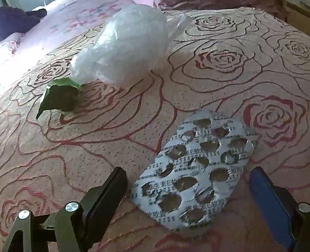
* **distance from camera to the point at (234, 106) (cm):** 15.2
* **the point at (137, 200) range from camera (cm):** 11.0
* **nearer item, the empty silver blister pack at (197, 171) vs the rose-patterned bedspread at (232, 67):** empty silver blister pack
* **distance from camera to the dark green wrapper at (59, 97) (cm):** 15.3
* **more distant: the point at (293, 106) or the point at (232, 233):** point at (293, 106)
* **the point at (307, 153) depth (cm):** 11.4
